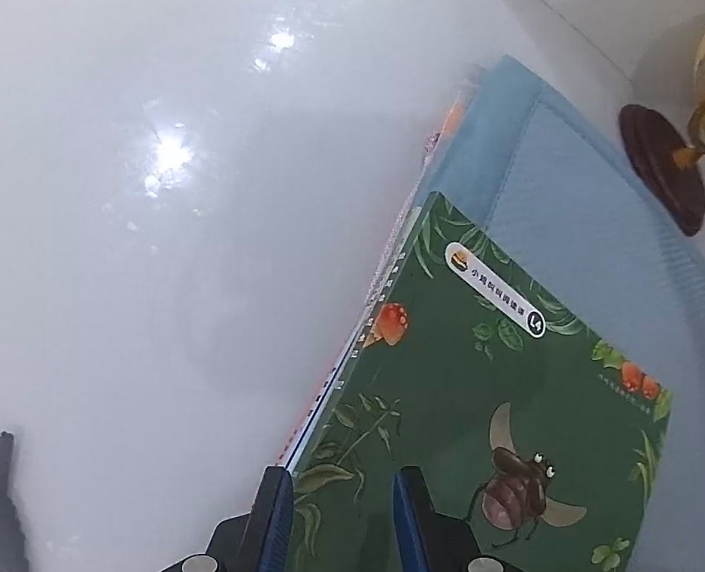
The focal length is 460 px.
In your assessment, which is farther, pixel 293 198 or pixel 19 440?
pixel 293 198

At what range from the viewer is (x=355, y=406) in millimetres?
156

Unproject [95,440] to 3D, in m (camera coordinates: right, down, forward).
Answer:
(-0.097, 0.054, 0.147)

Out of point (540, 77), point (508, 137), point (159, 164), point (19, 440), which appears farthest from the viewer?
point (540, 77)

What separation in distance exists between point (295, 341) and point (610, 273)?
0.201m

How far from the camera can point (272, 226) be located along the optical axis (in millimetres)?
198

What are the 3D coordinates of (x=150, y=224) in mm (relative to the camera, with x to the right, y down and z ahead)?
(-83, -28, 179)

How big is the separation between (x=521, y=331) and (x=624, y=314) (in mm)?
122

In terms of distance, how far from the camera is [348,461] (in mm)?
150

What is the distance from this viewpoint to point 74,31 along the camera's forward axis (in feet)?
0.640

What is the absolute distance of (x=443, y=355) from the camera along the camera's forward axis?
0.564 feet

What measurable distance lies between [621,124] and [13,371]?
448 millimetres

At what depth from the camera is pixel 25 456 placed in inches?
5.30

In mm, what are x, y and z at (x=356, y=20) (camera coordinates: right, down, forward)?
(4, -169, 259)

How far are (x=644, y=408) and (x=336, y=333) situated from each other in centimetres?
15.8

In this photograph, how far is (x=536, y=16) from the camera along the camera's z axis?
13.69 inches

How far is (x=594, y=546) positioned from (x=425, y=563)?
0.147m

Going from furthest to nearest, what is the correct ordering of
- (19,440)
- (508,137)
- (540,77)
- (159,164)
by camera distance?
(540,77) > (508,137) > (159,164) > (19,440)

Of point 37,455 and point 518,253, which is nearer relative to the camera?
point 37,455

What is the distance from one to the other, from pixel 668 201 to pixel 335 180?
289mm

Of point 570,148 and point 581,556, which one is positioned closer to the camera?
point 581,556

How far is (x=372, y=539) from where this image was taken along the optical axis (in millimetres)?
140

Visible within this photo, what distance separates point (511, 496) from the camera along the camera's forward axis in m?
0.163
